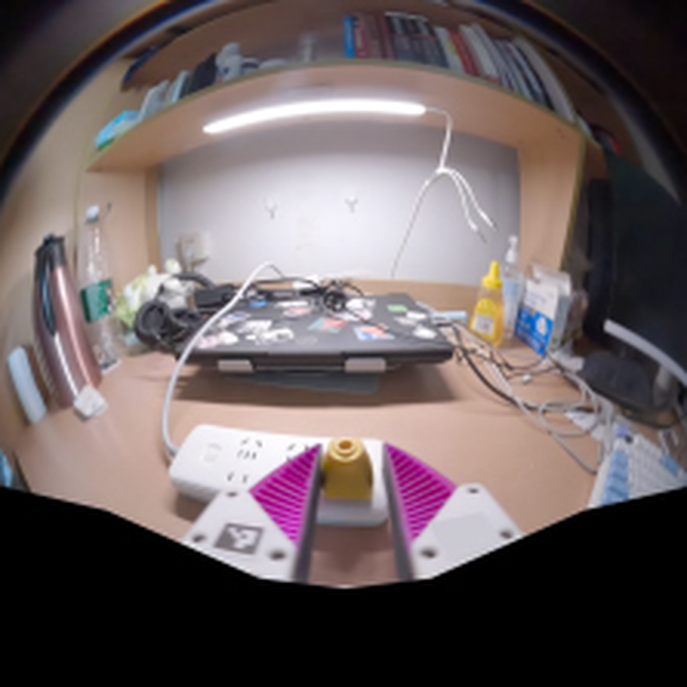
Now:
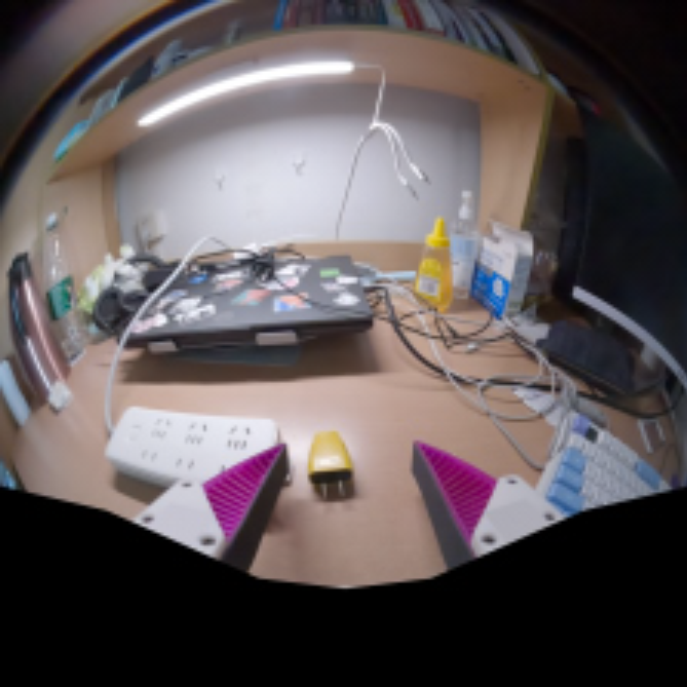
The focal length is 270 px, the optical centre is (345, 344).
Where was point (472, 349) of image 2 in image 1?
[527, 380]
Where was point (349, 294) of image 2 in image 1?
[424, 328]
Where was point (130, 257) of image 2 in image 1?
[177, 273]
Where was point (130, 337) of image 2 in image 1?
[193, 352]
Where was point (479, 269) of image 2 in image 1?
[522, 309]
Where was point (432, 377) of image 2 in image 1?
[501, 404]
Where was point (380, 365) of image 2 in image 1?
[453, 393]
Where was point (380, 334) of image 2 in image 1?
[450, 366]
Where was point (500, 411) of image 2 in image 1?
[559, 429]
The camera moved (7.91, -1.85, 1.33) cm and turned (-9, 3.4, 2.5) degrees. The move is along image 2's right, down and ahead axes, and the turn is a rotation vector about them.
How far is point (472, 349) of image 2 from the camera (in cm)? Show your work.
Match in image 1: (527, 380)
Lens distortion: too large to triangulate
Depth by eye: about 34.1 cm
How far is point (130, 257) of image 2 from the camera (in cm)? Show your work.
Match in image 1: (177, 273)
Lens distortion: too large to triangulate
Depth by eye: about 45.0 cm
